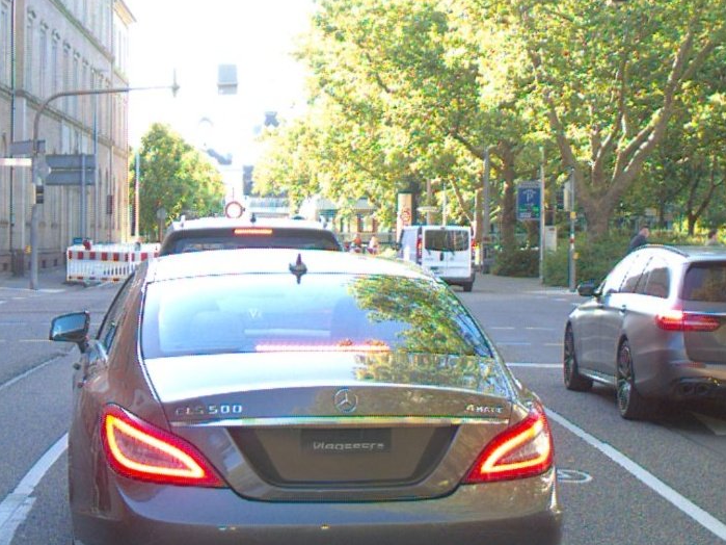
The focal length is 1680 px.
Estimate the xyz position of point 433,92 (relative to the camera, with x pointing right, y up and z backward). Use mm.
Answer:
(2773, 6809, -66416)

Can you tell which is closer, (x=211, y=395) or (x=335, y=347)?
(x=211, y=395)

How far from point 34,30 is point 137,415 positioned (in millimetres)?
54945

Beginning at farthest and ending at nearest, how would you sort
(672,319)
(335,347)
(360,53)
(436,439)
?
1. (360,53)
2. (672,319)
3. (335,347)
4. (436,439)

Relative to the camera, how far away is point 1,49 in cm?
5358

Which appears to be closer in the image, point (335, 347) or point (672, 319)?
point (335, 347)

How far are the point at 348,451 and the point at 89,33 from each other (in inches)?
2787

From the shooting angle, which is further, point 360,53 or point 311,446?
point 360,53

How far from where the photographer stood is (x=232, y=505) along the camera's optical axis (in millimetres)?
5583

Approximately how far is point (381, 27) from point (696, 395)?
59.9m

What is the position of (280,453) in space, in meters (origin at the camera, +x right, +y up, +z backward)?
(-0.27, -0.56, -5.47)

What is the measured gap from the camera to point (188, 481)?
565 centimetres

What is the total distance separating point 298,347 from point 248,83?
41.9 meters

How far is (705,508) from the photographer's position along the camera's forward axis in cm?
976

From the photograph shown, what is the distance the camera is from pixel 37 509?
9.43 meters

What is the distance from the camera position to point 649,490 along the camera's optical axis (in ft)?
34.6

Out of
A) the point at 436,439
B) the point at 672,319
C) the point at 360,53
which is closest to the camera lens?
the point at 436,439

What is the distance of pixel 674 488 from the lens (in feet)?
34.5

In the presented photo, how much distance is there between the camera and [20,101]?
56104 mm

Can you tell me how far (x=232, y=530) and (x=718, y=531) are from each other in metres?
4.16

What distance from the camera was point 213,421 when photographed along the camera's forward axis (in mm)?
5603

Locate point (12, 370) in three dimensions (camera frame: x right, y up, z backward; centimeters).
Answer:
(-406, -108, -1933)

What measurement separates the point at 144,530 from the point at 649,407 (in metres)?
9.61
